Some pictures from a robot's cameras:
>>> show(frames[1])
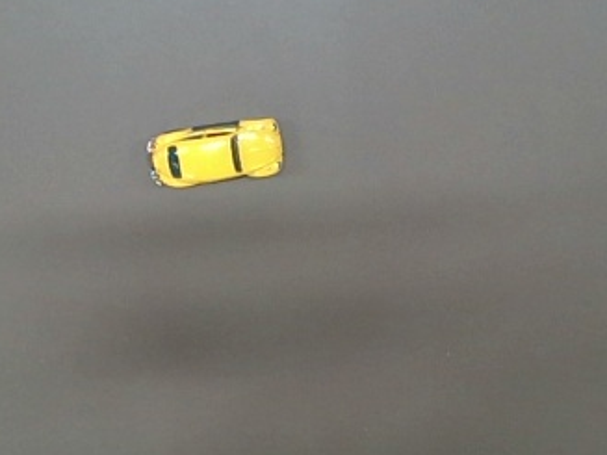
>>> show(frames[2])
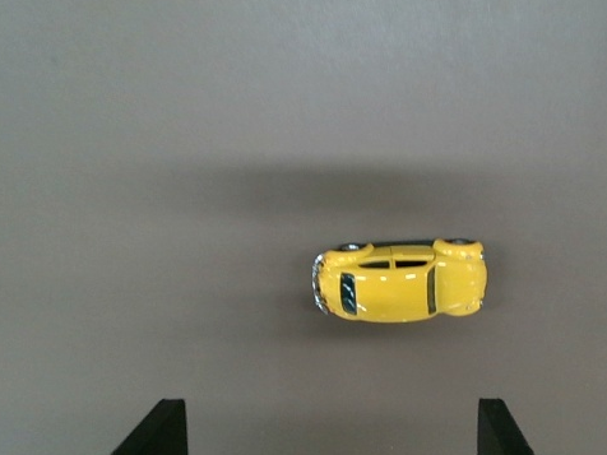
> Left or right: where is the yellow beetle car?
right
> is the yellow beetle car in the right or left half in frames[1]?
left
